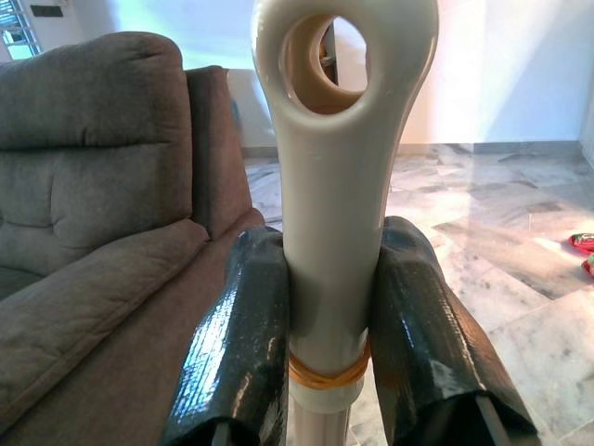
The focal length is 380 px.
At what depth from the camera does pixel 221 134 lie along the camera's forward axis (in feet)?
3.010

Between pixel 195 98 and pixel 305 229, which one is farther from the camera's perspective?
pixel 195 98

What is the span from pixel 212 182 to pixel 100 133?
0.258 m

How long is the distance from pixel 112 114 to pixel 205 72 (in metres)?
0.239

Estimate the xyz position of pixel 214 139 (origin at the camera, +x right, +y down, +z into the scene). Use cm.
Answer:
(-20.7, -20.2, 90.4)

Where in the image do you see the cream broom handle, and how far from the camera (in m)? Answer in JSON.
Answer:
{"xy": [334, 187], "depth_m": 0.066}

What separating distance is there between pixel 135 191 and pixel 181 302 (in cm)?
25.9

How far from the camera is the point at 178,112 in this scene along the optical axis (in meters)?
0.827

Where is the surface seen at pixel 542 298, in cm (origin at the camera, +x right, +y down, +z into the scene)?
(78.2, 24.1, 121.8)

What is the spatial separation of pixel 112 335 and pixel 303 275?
0.682 meters

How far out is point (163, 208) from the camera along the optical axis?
83.3 cm

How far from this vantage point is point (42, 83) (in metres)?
0.819

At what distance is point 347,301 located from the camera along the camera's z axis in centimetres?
8.1

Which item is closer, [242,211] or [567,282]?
[242,211]

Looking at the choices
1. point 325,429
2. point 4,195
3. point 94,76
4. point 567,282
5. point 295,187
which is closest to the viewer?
point 295,187

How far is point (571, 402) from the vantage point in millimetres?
890

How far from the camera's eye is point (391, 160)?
2.72 inches

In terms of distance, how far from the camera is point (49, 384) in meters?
0.526
